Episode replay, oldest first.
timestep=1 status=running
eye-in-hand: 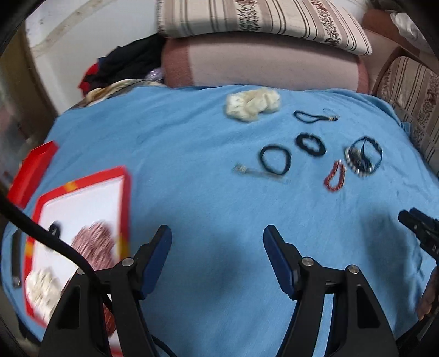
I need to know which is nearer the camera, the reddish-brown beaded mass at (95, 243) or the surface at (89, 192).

The reddish-brown beaded mass at (95, 243).

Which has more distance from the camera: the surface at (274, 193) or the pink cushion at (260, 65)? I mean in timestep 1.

The pink cushion at (260, 65).

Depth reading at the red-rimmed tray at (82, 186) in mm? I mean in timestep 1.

~233 mm.

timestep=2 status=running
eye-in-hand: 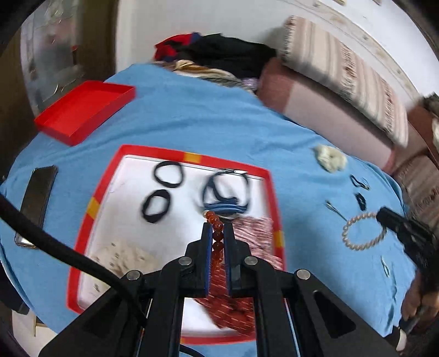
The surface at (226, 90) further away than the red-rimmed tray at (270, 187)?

Yep.

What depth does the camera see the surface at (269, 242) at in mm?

~208 mm.

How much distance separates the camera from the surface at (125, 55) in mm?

~688 mm.

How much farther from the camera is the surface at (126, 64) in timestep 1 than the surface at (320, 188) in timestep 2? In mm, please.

109 mm.

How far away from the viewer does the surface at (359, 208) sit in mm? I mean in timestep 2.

~343 mm.

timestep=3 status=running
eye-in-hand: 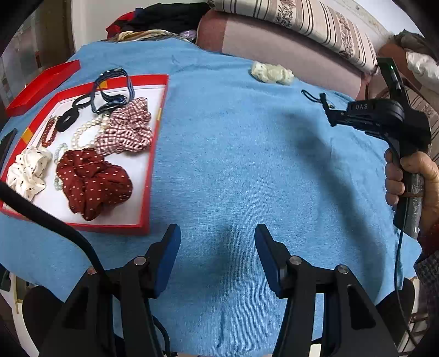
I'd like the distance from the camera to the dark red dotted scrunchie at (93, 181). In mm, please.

~112 mm.

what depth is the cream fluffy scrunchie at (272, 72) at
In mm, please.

~336 mm.

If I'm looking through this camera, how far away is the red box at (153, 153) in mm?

~164 mm.

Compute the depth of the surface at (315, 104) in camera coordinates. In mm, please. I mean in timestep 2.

~487 mm.

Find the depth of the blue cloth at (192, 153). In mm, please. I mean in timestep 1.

~270 mm.

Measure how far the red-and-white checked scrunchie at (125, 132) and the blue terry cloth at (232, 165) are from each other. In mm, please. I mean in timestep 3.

~126 mm.

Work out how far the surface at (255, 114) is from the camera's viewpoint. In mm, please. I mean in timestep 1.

~305 mm.

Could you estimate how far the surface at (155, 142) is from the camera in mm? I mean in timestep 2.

~299 mm.

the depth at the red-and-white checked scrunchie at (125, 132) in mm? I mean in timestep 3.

~149 mm.

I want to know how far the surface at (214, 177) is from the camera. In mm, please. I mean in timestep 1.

~241 mm.

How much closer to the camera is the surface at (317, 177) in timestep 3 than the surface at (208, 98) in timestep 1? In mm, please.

162 mm.

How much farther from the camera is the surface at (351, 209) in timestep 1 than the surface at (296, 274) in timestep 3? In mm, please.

130 mm.

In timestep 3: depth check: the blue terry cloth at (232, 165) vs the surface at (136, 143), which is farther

The blue terry cloth at (232, 165).

